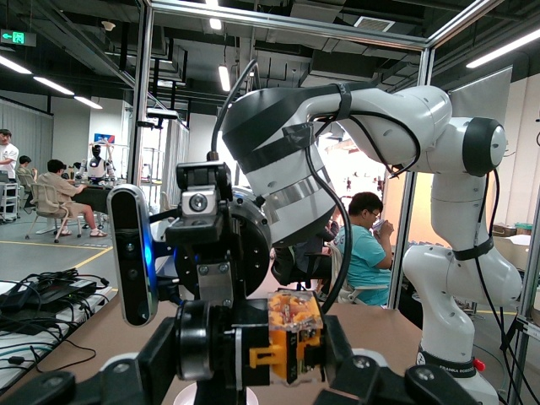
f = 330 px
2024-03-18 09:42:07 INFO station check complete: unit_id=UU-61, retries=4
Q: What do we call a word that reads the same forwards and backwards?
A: A word that reads the same in both directions is called a palindrome.
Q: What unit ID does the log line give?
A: UU-61
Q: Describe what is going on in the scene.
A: A white and black robot arm stands beside a brown table inside a metal frame, with black camera and gripper hardware close to the viewer. An orange and black device is in the middle near the bottom. Several people are sitting or standing in the room behind.
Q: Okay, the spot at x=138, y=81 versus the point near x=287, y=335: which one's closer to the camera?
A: The point near x=287, y=335.
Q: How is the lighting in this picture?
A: The room is lit by bright white strip lights on the ceiling, while the dark ceiling and black equipment look dimmer.
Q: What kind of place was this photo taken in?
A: It looks like an indoor robotics lab or workshop with an open, dark ceiling.
